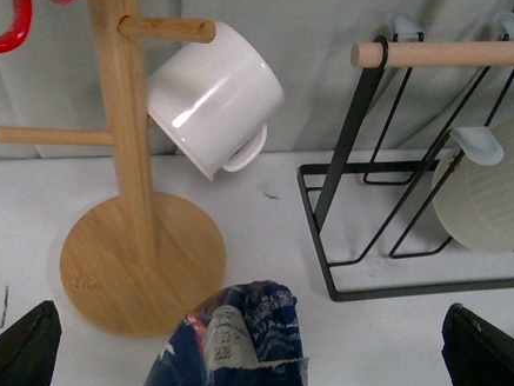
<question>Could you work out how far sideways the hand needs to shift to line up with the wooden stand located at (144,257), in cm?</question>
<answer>Left: 4.9 centimetres.</answer>
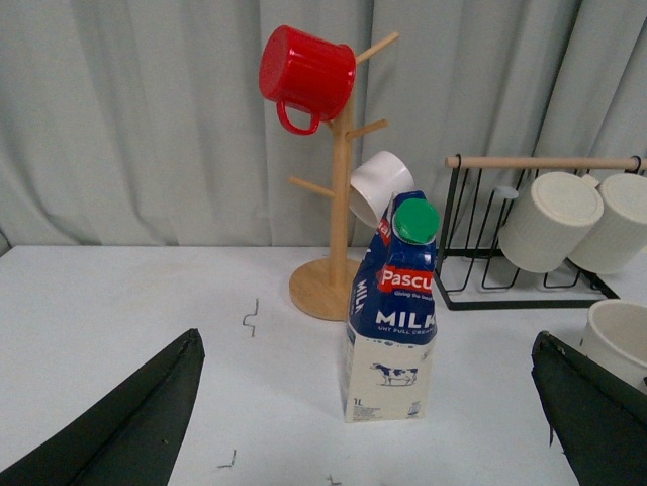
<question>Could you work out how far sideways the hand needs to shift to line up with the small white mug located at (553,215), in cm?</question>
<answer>Right: 23.0 centimetres.</answer>
